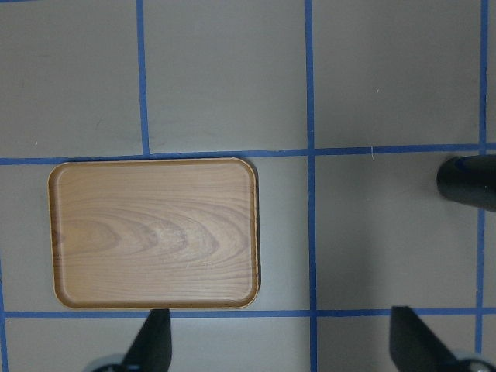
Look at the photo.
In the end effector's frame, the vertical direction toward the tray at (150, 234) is down.
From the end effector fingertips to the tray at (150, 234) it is 41.2 cm.
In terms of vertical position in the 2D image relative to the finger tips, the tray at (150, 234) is further up.
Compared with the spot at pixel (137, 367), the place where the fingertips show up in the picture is higher.
